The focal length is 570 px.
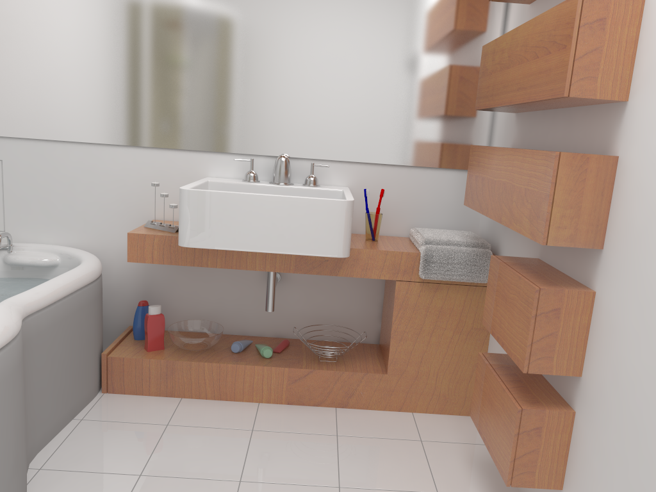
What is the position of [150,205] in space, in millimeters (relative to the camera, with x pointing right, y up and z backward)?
(-827, 186, -2644)

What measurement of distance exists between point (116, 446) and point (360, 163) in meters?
1.54

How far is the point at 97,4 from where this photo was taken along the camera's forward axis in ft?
8.08

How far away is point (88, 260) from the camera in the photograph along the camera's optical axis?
2.39m

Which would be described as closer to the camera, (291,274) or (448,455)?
(448,455)

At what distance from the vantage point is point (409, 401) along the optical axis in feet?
8.06

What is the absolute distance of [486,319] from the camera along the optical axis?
1932 millimetres

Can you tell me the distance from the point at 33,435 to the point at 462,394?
5.47 ft

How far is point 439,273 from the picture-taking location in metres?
2.31

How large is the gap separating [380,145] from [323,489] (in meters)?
1.47

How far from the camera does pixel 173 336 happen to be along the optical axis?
8.08 ft

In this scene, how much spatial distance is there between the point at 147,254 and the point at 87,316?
1.10ft

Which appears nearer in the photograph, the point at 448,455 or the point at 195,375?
the point at 448,455

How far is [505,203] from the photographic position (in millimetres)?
1822

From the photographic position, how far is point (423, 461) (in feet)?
6.88

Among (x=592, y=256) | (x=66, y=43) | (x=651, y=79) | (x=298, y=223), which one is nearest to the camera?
(x=651, y=79)

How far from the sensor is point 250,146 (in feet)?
8.48

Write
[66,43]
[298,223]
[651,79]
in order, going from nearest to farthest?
[651,79] < [298,223] < [66,43]

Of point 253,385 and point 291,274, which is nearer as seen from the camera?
point 253,385

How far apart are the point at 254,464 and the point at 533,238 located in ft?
4.01

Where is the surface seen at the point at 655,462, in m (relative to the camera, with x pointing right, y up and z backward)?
(0.70, -0.46, -1.22)

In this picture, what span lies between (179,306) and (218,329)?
0.25 m

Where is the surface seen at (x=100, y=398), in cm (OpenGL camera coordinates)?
(-96, -64, -240)
